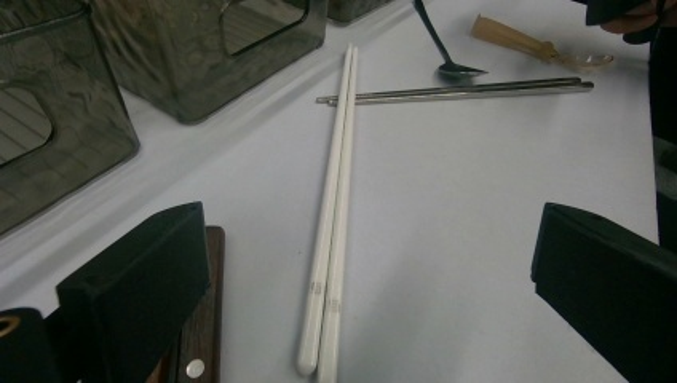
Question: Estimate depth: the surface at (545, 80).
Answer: 29.4 cm

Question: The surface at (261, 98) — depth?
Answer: 23.9 cm

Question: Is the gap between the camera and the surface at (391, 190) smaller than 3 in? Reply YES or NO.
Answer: NO

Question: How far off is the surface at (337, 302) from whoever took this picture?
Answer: 15.2 cm

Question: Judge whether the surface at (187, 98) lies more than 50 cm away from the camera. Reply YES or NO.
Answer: NO

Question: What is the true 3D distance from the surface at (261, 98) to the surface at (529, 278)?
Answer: 19.6 cm

